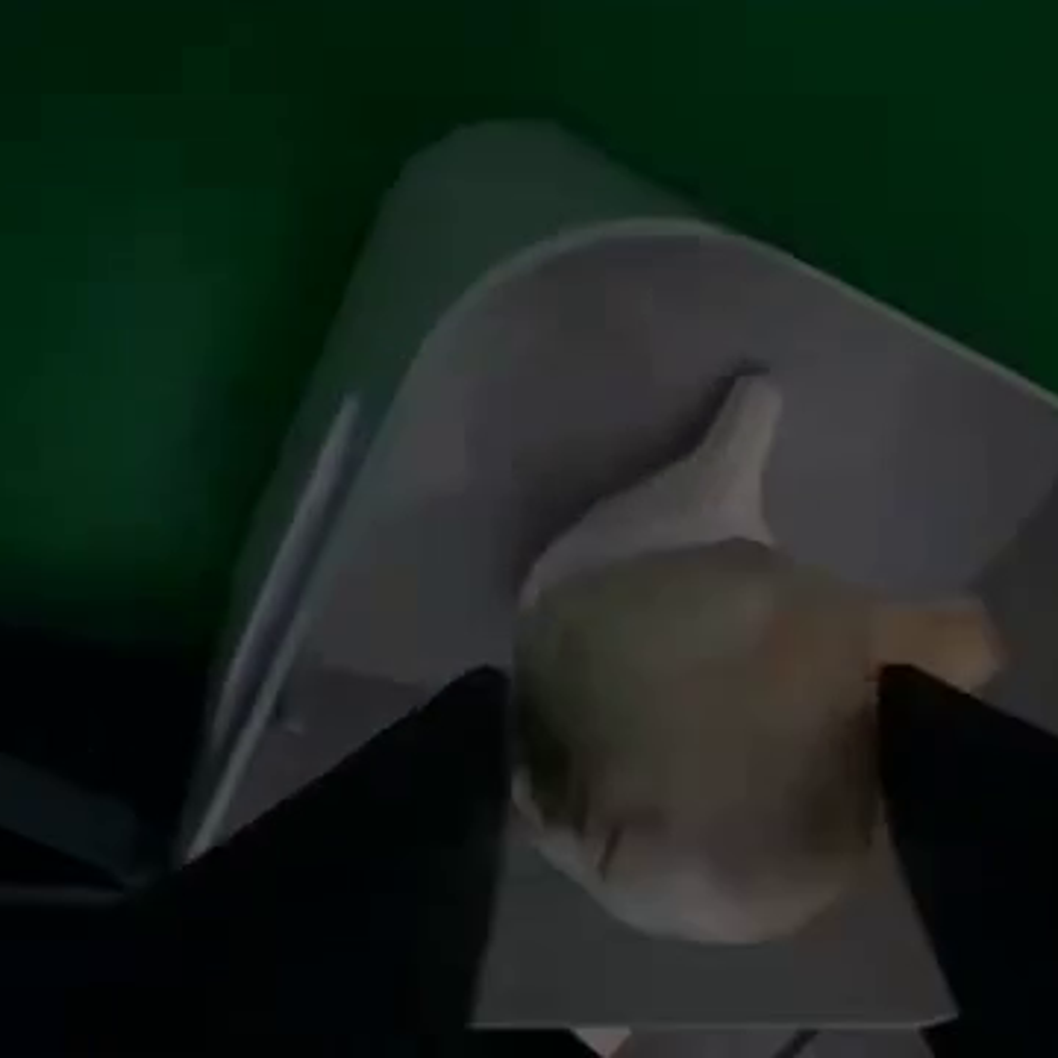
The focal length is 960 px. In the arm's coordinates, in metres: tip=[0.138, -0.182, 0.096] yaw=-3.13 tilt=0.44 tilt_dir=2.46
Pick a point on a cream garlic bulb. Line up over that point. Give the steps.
Cream garlic bulb: pixel (700, 739)
Going straight down, the gripper lands at: (699, 703)
Error right in the picture: about -0.004 m
Error up in the picture: about 0.004 m
Picture right, in the arm's axes = (cos(yaw), sin(yaw)) = (cos(-3.13), sin(-3.13)) = (-1.000, -0.012)
Picture up, in the arm's axes = (-sin(yaw), cos(yaw)) = (0.012, -1.000)
Move = error right * picture right + error up * picture up = -0.004 * (-1.000, -0.012) + 0.004 * (0.012, -1.000) = (0.004, -0.004) m
New position = tip + move = (0.138, -0.182) + (0.004, -0.004) = (0.142, -0.186) m
Distance to move = sqrt(0.004^2 + (-0.004)^2) = 0.006 m
Lined up already (within 0.02 m)? 0.006 < 0.02, so yes
